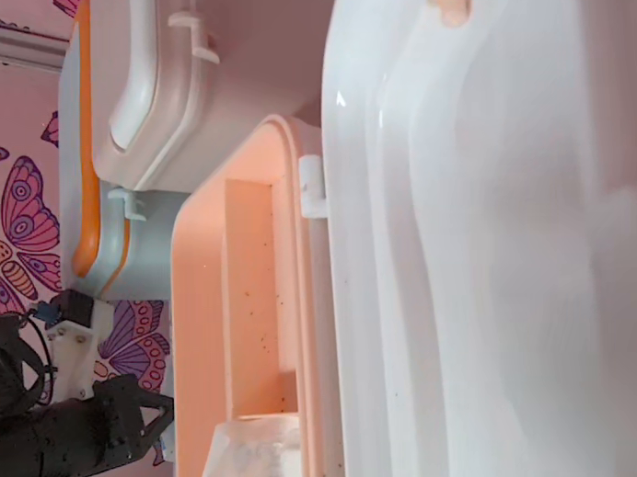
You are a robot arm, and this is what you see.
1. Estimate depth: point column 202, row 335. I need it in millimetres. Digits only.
344
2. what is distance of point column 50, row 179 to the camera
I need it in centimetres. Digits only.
88.4
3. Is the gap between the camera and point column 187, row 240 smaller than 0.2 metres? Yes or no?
No.
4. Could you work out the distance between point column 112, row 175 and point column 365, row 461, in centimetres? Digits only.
30.8
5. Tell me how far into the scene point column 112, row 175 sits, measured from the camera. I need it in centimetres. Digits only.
43.7
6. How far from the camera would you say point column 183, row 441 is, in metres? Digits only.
0.336
